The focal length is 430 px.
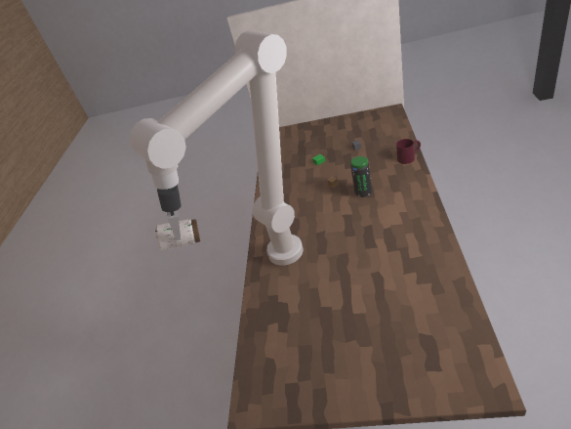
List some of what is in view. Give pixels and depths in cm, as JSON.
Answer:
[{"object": "jar", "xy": [361, 176], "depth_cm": 161.6}, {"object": "mug", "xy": [406, 150], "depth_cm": 174.3}]

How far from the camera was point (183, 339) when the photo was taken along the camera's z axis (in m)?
2.295

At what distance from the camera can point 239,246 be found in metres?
2.744

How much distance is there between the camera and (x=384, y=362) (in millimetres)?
1165

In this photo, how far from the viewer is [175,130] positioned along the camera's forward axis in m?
0.999

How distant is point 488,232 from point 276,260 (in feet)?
4.752

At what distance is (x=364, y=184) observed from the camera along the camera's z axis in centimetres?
164.0

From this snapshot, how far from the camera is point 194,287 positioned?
2.561 m

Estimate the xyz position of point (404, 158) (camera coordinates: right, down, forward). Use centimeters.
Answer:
(48.6, -22.7, 177.0)

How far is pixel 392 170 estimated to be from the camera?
1772mm

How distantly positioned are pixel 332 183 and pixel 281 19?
2.560 ft

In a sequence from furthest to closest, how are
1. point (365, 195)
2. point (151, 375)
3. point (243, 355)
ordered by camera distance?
point (151, 375), point (365, 195), point (243, 355)

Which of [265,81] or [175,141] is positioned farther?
[265,81]

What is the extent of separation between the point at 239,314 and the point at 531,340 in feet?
4.541

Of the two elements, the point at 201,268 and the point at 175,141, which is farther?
the point at 201,268

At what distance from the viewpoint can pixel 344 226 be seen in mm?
1591

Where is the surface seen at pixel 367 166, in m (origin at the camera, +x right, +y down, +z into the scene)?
(0.304, -0.177, 1.604)

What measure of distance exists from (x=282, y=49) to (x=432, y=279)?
80.6cm
